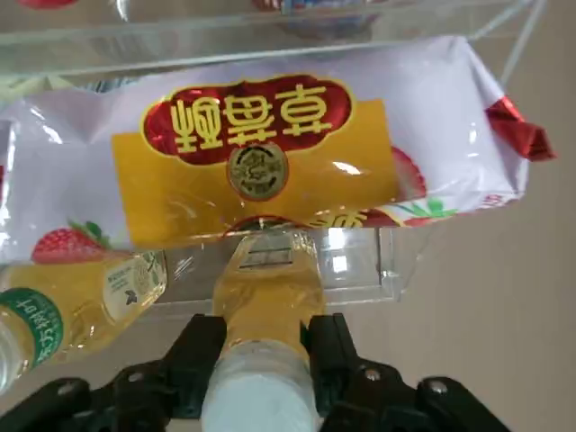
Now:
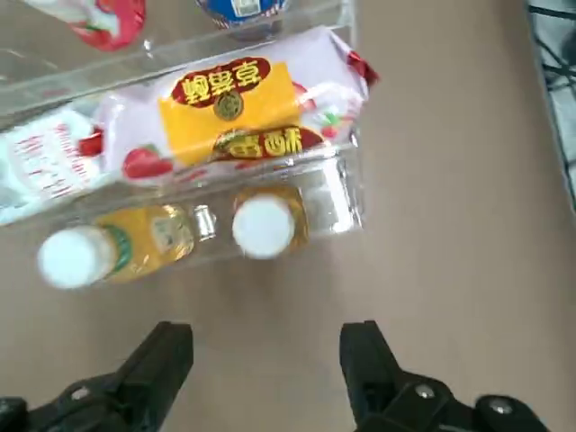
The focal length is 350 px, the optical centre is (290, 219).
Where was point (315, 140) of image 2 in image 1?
[387, 225]
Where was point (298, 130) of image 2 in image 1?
[366, 210]
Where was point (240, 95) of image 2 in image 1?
[284, 155]
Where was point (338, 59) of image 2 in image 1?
[480, 110]
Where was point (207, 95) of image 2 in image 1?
[217, 142]
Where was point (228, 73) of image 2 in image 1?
[264, 102]
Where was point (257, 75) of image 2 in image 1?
[324, 119]
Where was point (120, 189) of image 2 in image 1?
hidden
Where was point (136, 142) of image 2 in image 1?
[63, 214]
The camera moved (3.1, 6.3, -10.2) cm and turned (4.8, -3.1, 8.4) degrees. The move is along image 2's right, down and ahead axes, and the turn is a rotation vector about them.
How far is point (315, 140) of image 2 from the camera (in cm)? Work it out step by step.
Same point in image 1: (387, 225)
Lens distortion: small
Without the rotation = (387, 225) rotated by (-4.8, 3.1, -8.4) degrees = (410, 239)
Parallax in y = 239 - 140 = 99 px
Pixels from centre = 239 - 219 = 20 px
Depth = (focal length * move down - pixels from centre * move ahead) / parallax = (350 * 6.3 - 20 * (-10.2)) / 99 = (2205 - (-204)) / 99 = 2409 / 99 = 24.3 cm
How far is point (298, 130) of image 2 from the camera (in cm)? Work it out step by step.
Same point in image 1: (366, 210)
Lens distortion: small
Without the rotation = (366, 210) rotated by (-4.8, 3.1, -8.4) degrees = (386, 227)
Parallax in y = 227 - 130 = 97 px
Pixels from centre = 227 - 219 = 8 px
Depth = (focal length * move down - pixels from centre * move ahead) / parallax = (350 * 6.3 - 8 * (-10.2)) / 97 = (2205 - (-81.6)) / 97 = 2286.6 / 97 = 23.6 cm
